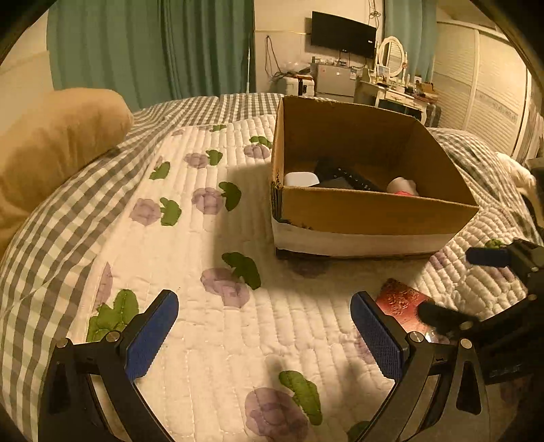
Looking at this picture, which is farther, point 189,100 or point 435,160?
point 189,100

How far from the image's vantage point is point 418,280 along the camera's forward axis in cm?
19.7

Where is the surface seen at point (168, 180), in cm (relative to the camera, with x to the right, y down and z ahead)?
(-12.7, -7.0, 25.3)

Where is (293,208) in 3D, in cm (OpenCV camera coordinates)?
(2.1, -1.8, 15.1)

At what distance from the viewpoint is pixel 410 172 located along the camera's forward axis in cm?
26.2

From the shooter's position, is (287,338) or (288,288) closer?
(287,338)

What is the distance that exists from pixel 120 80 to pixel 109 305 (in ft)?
4.994

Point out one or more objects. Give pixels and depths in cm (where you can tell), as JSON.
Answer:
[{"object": "white quilt", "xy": [211, 306], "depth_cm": 15.0}, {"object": "checked grey-and-white sheet", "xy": [68, 190]}, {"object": "tan pillow", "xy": [58, 136]}, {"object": "pale cylinder", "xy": [403, 185], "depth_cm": 23.0}, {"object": "cardboard box", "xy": [367, 204], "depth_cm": 14.0}, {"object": "black remote-like bar", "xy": [347, 175], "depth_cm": 25.4}]

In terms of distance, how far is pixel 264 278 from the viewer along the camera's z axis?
0.195 m

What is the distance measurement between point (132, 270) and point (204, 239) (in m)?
0.090

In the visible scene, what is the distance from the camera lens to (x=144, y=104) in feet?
4.034

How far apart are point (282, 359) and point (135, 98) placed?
1.715 meters

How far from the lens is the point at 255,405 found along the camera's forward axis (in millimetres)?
100

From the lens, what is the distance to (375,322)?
7.8cm

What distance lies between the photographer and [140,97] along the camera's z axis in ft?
3.735

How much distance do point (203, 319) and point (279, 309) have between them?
6.8 cm

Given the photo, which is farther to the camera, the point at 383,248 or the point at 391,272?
the point at 391,272

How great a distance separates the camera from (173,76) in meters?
1.567
